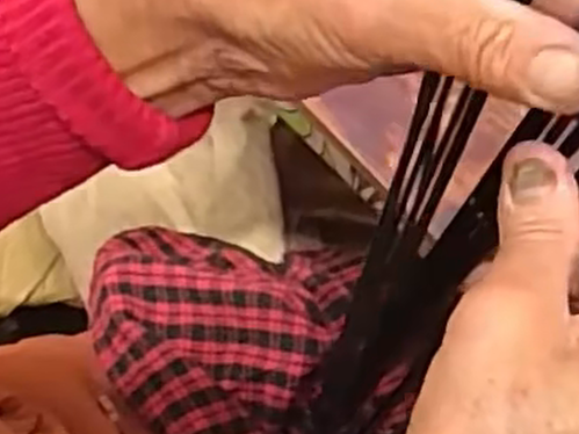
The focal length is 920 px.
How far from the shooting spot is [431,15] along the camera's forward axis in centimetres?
24.3

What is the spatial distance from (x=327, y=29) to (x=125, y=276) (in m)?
0.339

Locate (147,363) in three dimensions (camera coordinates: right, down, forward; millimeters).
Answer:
(-80, 85, 527)

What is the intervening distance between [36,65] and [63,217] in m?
0.818

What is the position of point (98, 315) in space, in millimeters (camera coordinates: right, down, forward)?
(-115, 60, 560)

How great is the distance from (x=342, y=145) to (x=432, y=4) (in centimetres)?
20.1

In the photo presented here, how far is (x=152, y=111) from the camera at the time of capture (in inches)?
12.20

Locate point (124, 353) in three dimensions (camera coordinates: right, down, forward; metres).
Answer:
(-0.095, 0.081, 0.539)

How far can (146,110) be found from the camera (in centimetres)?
30.8

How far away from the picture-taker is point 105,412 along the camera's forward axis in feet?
1.548

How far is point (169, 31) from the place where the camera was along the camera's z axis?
0.939 feet

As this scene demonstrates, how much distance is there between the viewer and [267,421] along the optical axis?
529mm

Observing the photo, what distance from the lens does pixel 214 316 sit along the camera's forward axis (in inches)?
21.59

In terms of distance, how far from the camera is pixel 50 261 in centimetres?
114.5

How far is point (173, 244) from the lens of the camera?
2.081ft

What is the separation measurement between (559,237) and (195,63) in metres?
0.123
